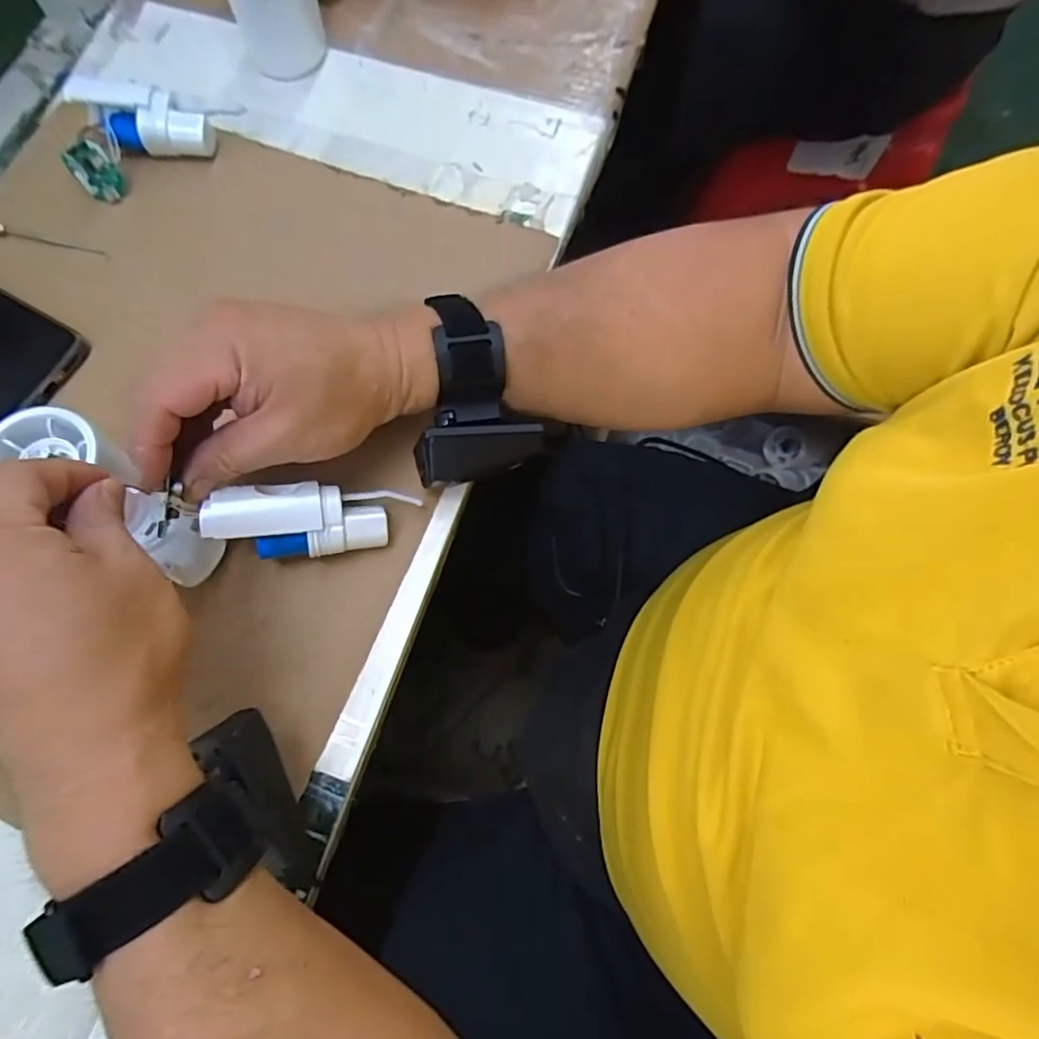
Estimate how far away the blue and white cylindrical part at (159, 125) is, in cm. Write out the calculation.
Edge pixels: (103, 126), (215, 130)
Real span ≈ 7.7 cm
Span in pixels = sqrt((215 - 103)^2 + (130 - 126)^2) = 112 px
Focal length ≈ 590 px
Distance from the camera = focal length * real span / span in pixels = 590 * 7.7 / 112 = 40.6 cm
